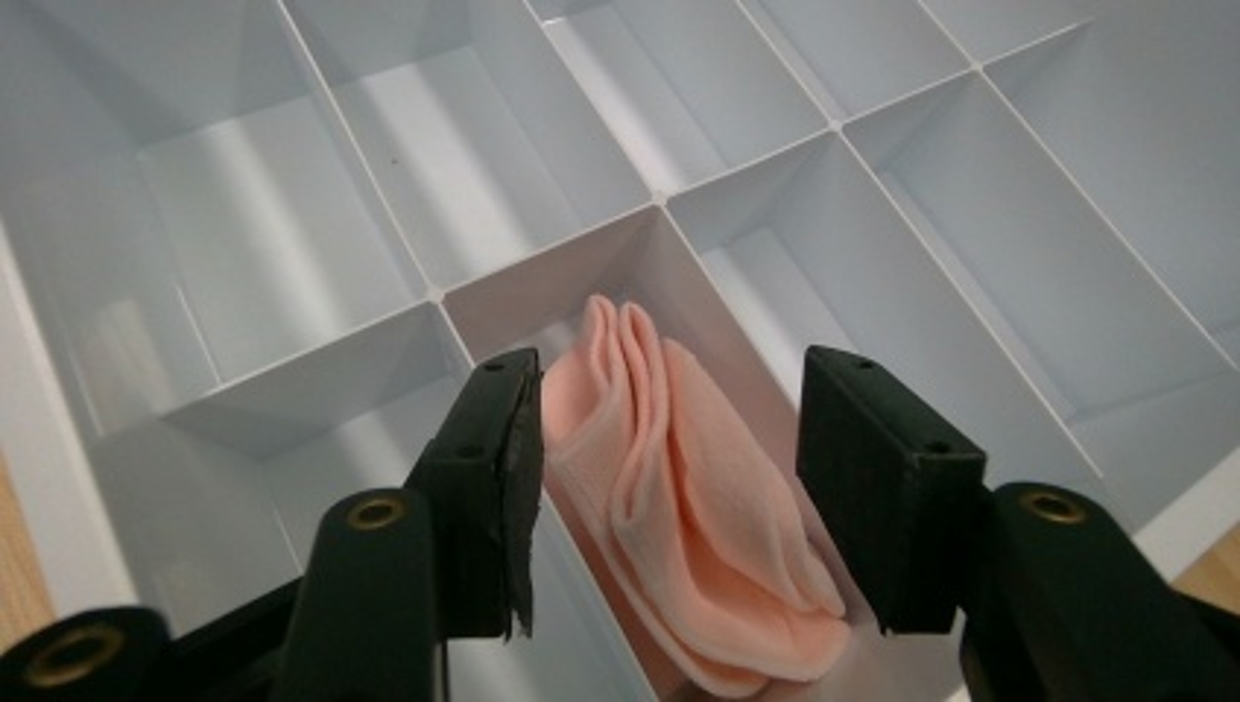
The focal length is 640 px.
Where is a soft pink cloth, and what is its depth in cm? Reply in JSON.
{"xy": [674, 487], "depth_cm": 13.9}
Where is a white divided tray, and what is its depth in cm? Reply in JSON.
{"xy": [334, 188], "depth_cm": 20.0}
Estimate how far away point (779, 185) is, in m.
0.19
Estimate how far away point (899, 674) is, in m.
0.11
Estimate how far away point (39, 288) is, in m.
0.10
